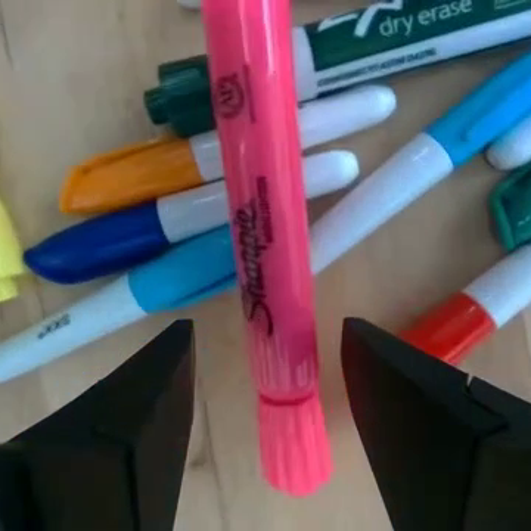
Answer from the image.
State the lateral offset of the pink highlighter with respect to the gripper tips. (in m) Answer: left 0.005m
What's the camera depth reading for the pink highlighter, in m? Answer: about 0.106m
